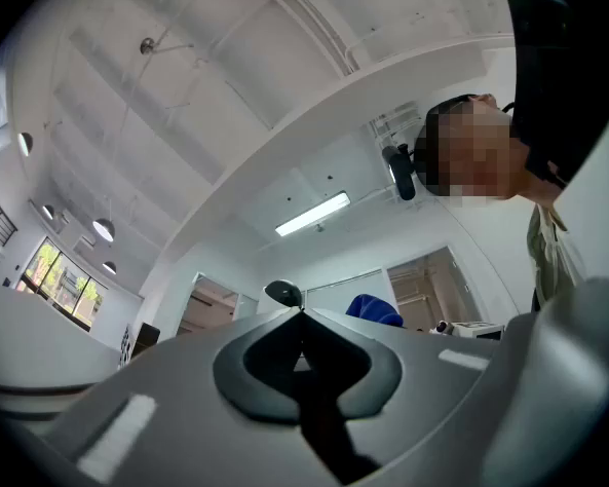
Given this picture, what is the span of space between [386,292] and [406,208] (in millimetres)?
1565

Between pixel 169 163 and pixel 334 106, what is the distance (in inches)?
110.88

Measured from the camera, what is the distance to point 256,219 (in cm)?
322.0

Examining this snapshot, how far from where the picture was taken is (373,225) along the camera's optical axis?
2708 millimetres

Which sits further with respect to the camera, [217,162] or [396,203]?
[396,203]

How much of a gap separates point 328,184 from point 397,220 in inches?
54.39

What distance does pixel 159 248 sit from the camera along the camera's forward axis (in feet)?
10.481

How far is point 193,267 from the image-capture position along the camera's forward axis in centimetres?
235.1

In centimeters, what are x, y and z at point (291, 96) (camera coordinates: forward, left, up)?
(143.2, 15.5, 179.3)

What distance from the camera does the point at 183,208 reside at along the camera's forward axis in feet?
8.499

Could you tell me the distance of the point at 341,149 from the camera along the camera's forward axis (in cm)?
204.7

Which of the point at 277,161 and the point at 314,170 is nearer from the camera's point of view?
the point at 277,161

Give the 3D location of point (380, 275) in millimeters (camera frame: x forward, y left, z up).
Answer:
(2191, -1140, -494)

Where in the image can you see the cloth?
(375, 309)

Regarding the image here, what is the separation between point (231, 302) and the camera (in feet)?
16.041

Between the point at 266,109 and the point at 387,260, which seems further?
the point at 387,260

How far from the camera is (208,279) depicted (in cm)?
255.3

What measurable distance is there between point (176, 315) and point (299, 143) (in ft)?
9.114
